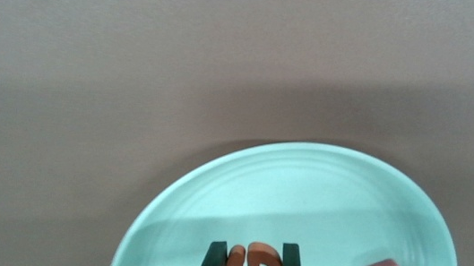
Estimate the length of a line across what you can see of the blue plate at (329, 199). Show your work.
Real size ~ 17.1 cm
Edge pixels: (144, 210), (453, 249)
Size in the image = sqrt((453 - 144)**2 + (249 - 210)**2) = 311 px
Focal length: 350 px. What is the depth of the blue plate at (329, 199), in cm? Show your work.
Distance from the camera = focal length * real size / size in the image = 350 * 17.1 / 311 = 19.2 cm
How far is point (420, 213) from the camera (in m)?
0.197
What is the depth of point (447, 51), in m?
0.193
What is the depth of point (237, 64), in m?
0.183
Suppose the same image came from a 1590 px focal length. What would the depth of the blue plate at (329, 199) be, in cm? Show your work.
Distance from the camera = focal length * real size / size in the image = 1590 * 17.1 / 311 = 87.4 cm
